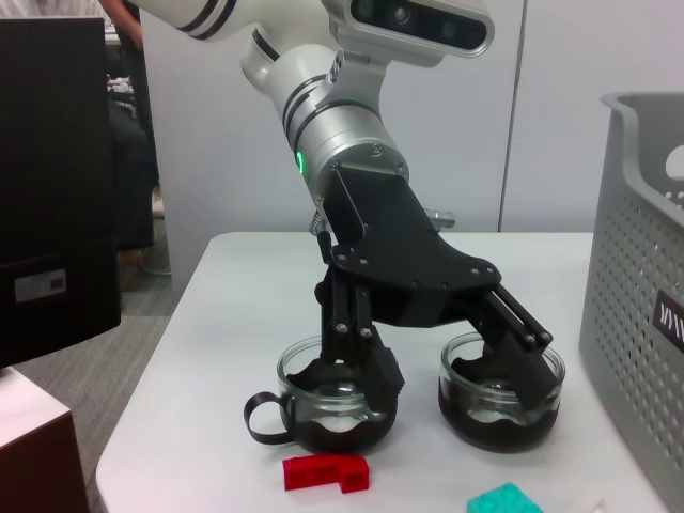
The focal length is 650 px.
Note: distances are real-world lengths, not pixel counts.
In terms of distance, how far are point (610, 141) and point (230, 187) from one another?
0.453m

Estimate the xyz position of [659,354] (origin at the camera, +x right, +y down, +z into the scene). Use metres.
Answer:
(0.168, 0.051, 0.354)

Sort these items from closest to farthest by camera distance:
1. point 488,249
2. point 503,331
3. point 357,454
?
1. point 503,331
2. point 357,454
3. point 488,249

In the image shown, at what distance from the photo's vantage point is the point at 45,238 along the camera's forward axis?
25.75 inches

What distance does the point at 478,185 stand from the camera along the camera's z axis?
2.444ft

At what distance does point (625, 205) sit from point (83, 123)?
1.604 feet

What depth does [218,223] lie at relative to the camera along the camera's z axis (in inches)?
30.19

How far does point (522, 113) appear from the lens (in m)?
0.710

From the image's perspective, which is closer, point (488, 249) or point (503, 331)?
point (503, 331)

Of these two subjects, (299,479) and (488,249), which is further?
(488,249)

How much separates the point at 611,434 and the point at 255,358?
9.85 inches

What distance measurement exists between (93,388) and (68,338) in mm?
874

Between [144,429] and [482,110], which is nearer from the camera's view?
[144,429]

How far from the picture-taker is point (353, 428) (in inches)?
14.73

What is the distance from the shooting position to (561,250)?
2.216 ft

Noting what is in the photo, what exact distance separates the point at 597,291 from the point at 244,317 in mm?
279

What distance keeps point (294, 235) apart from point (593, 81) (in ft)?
1.182

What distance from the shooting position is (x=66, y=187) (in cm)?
64.4

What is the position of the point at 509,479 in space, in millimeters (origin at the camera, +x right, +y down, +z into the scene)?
(92, 125, 373)

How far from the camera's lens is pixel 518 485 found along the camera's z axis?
0.369 metres

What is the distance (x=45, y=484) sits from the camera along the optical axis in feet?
2.446

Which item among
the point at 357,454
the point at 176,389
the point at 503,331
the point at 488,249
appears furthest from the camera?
the point at 488,249

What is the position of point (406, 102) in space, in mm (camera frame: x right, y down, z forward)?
(63, -172, 706)
